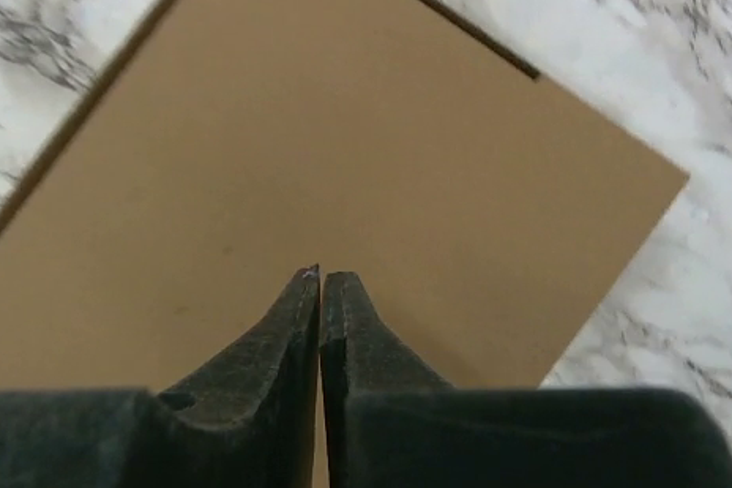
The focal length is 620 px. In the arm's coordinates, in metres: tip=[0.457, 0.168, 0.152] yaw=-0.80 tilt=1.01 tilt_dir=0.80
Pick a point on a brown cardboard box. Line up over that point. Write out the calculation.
Brown cardboard box: at (294, 116)
Going straight down, the gripper lands at: (346, 282)
Offset right in the picture: about -0.016 m
Offset up in the picture: about 0.057 m
Picture right, in the arm's axes = (cos(yaw), sin(yaw)) = (cos(-0.80), sin(-0.80)) = (0.697, -0.717)
Picture up, in the arm's axes = (-sin(yaw), cos(yaw)) = (0.717, 0.697)
Move = offset right * picture right + offset up * picture up = -0.016 * (0.697, -0.717) + 0.057 * (0.717, 0.697) = (0.030, 0.051) m
Goal = tip + move = (0.457, 0.168) + (0.030, 0.051) = (0.487, 0.219) m
Length of the move = sqrt(0.030^2 + 0.051^2) = 0.059 m
Already lined up (within 0.02 m)? 0.059 >= 0.02, so no
